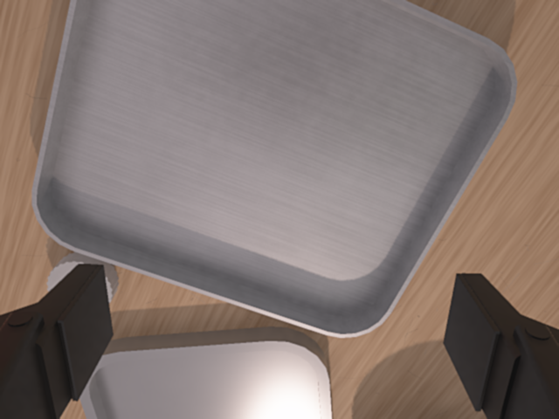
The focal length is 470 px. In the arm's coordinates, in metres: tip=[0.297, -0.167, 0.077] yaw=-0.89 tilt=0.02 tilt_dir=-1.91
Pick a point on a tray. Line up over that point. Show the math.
Tray: pixel (267, 147)
Spot straight below the gripper: (279, 148)
Gap right in the picture: about -0.007 m
Gap up in the picture: about 0.001 m
Picture right, in the arm's axes = (cos(yaw), sin(yaw)) = (cos(-0.89), sin(-0.89)) = (0.629, -0.777)
Picture up, in the arm's axes = (-sin(yaw), cos(yaw)) = (0.777, 0.629)
Move = gap right * picture right + gap up * picture up = -0.007 * (0.629, -0.777) + 0.001 * (0.777, 0.629) = (-0.004, 0.006) m
New position = tip + move = (0.297, -0.167) + (-0.004, 0.006) = (0.293, -0.161) m
Length of the move = sqrt((-0.004)^2 + 0.006^2) = 0.007 m
Lined up already (within 0.02 m)? 0.007 < 0.02, so yes
